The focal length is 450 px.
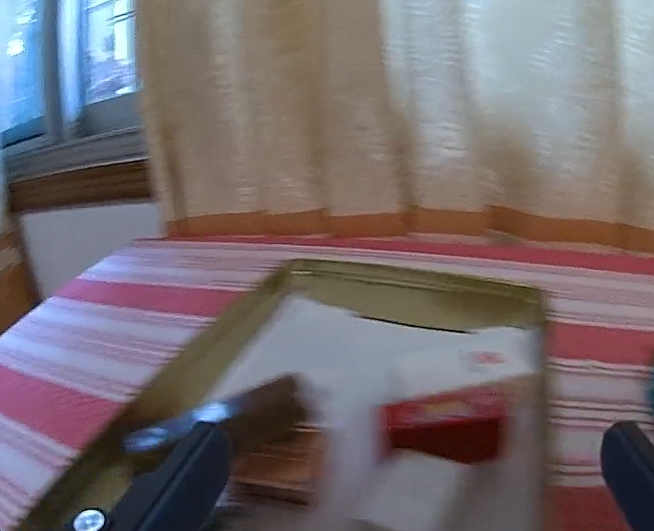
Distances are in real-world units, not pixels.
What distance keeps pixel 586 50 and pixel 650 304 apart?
0.863 ft

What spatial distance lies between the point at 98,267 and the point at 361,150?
36.2 cm

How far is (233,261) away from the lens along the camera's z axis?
50.2 cm

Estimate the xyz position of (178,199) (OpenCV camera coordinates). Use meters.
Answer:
(-0.206, -0.091, 0.587)

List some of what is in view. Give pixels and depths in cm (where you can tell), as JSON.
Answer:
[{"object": "window", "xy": [62, 17]}, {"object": "white box", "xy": [409, 504], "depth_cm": 16.6}, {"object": "gold-rimmed tray", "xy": [411, 284], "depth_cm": 32.2}, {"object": "brown box", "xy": [280, 472], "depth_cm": 19.4}, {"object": "red box", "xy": [445, 427], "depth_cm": 19.4}]

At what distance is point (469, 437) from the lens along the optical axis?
7.72 inches

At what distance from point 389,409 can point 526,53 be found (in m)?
0.395

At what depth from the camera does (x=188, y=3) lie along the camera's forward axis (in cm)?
44.9

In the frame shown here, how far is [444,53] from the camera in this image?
1.319ft

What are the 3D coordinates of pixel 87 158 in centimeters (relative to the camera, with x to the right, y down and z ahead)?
(-43.5, -19.3, 70.5)

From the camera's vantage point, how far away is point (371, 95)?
1.492ft

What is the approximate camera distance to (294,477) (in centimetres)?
19.1

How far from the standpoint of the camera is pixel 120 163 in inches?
25.34

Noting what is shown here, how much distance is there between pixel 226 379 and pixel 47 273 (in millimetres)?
731

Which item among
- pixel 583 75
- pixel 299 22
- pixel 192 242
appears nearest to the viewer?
pixel 583 75

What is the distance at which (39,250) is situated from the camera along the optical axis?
2.546 ft

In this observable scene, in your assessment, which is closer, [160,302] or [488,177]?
[160,302]

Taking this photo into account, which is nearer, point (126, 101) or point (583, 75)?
point (583, 75)
